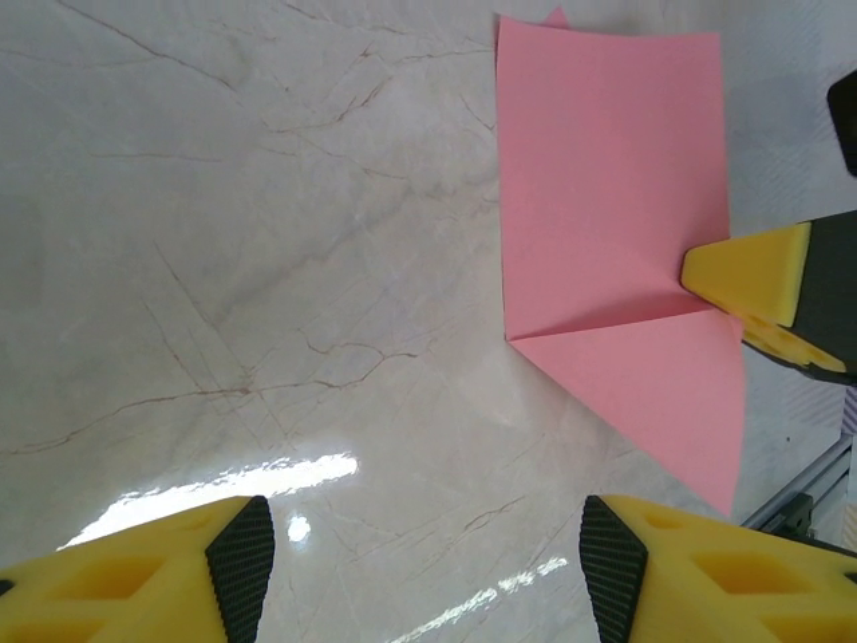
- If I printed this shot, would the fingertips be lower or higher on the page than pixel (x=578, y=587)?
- higher
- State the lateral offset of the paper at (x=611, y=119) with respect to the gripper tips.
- 7.3 cm to the right
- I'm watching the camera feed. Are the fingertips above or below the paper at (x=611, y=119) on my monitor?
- below
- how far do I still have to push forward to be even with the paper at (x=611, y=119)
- about 14.8 cm
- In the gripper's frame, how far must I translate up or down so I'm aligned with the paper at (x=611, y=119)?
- 5.4 cm up
